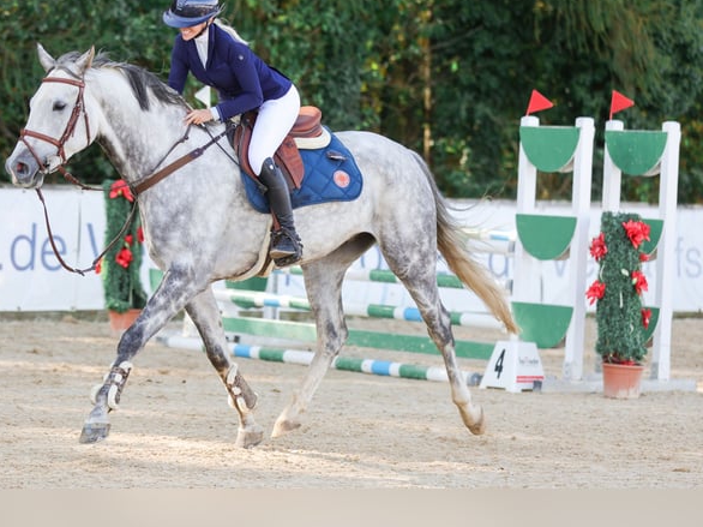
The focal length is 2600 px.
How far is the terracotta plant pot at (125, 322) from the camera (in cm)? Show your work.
Edge pixels: (108, 312), (140, 312)
Physical span: about 30.7 cm
Span in the image = 140 - 108 = 32 px
Distance from the camera = focal length * physical span / span in the image = 2600 * 30.7 / 32 = 2494.4 cm
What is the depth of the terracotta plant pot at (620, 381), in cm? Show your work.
Edge pixels: (602, 381), (641, 381)
Physical span: about 27.9 cm
Span in the image = 641 - 602 = 39 px
Distance from the camera = focal length * physical span / span in the image = 2600 * 27.9 / 39 = 1860.0 cm
